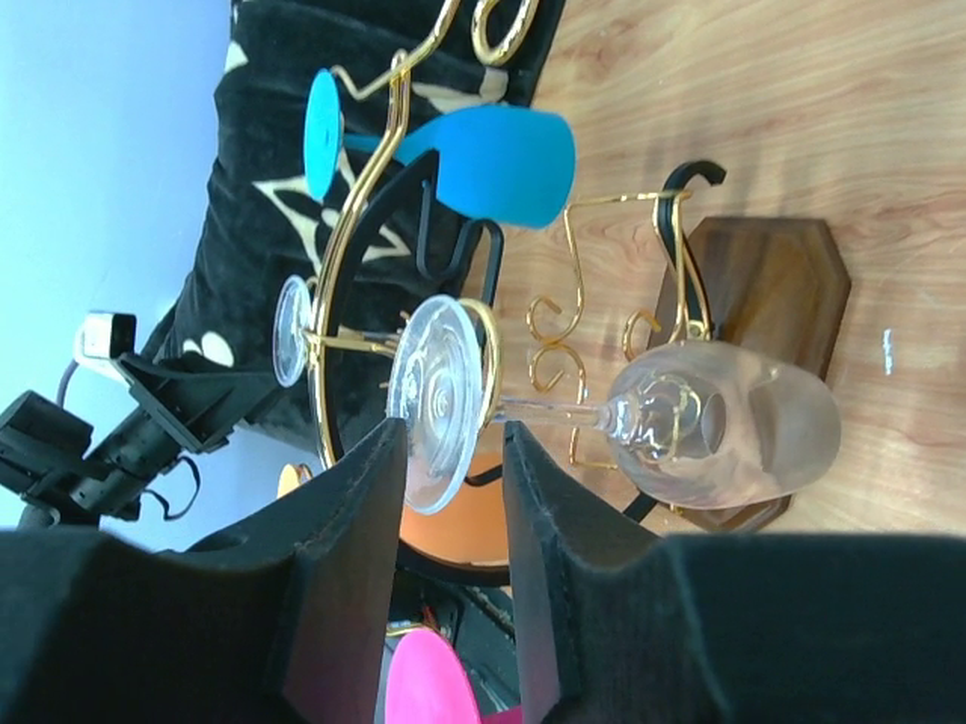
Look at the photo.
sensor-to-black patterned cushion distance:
25.1 in.
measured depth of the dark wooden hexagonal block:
14.6 in.
